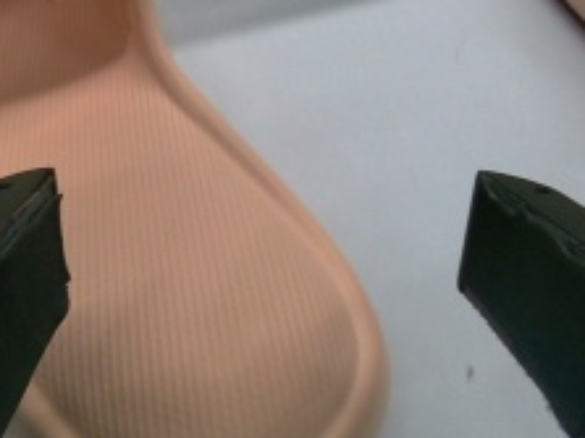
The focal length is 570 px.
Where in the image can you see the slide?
(198, 331)

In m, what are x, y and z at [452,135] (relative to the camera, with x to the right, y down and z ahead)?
(0.055, -0.029, 0.204)

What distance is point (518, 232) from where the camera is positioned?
0.093 m

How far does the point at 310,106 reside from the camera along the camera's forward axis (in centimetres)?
20.1

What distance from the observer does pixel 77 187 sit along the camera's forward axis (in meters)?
0.166

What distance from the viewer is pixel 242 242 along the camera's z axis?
16.2 cm

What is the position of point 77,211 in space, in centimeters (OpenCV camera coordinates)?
(-6.3, -0.2, 16.1)

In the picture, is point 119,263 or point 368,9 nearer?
point 119,263

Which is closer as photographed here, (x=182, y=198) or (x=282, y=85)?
(x=182, y=198)

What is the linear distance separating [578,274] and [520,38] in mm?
184

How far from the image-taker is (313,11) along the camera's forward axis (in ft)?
0.749

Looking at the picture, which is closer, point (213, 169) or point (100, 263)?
point (100, 263)

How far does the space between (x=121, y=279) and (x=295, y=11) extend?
0.134 meters

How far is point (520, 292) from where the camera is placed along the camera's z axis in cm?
9.3

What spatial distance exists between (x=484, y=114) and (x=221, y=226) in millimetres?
108

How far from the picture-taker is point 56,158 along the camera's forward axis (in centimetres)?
17.1

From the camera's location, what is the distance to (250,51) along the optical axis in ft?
0.693

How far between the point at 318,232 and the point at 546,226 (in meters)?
0.087
